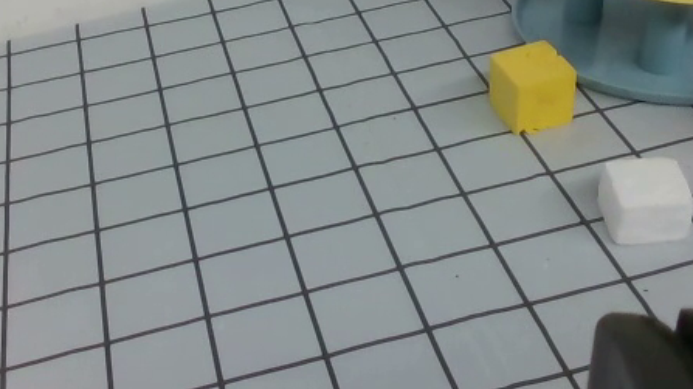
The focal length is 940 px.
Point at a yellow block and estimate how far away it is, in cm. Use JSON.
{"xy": [534, 84], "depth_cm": 52.0}
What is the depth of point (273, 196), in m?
0.52
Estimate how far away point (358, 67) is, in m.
0.61
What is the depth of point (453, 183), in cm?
51.1
